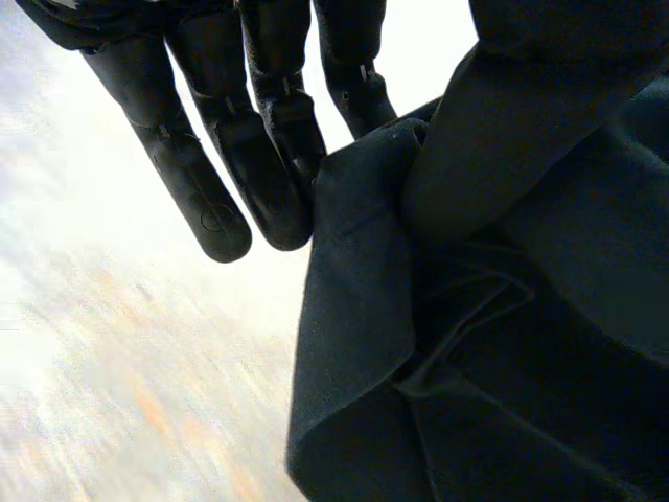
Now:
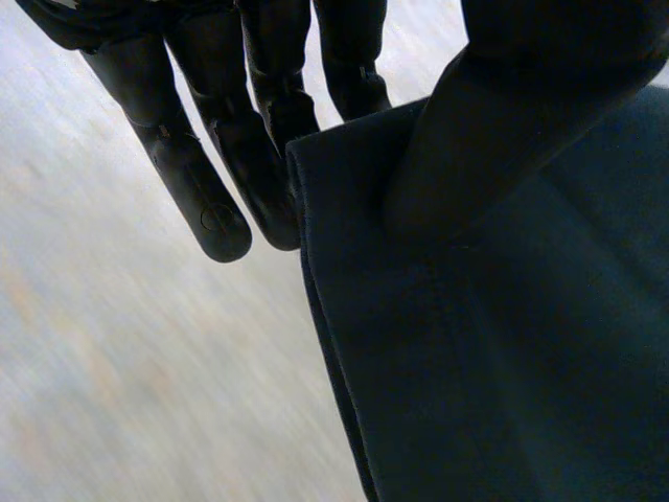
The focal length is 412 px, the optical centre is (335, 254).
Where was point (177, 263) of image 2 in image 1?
[284, 348]
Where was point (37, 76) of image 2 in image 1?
[128, 205]
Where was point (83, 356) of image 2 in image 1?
[218, 462]
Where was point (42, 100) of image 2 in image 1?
[136, 225]
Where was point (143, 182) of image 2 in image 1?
[236, 276]
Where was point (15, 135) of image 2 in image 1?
[121, 262]
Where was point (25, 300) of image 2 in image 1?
[158, 416]
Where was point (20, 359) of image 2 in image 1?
[164, 475]
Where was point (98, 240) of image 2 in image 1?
[208, 342]
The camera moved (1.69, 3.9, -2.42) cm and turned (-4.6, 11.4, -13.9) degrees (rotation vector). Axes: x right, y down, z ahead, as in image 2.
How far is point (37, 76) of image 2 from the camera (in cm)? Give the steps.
Match in image 1: (128, 205)
Lens distortion: small
Corrected for the turn = (128, 205) rotated by (4.6, -11.4, 13.9) degrees = (34, 96)
Disparity in y = 96 - 76 = 20 px
Pixels from centre = 96 - 254 = -158 px
Depth = (focal length · move down - pixels from centre · move ahead) / disparity = (412 · 3.9 - (-158) · (-2.42)) / 20 = (1606.8 - 382.36) / 20 = 1224.44 / 20 = 61.2 cm
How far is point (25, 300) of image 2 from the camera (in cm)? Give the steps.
Match in image 1: (158, 416)
Lens distortion: small
Corrected for the turn = (158, 416) rotated by (4.6, -11.4, 13.9) degrees = (22, 335)
Disparity in y = 335 - 300 = 35 px
Pixels from centre = 335 - 254 = 81 px
Depth = (focal length · move down - pixels from centre · move ahead) / disparity = (412 · 3.9 - 81 · (-2.42)) / 35 = (1606.8 - (-196.02)) / 35 = 1802.82 / 35 = 51.5 cm
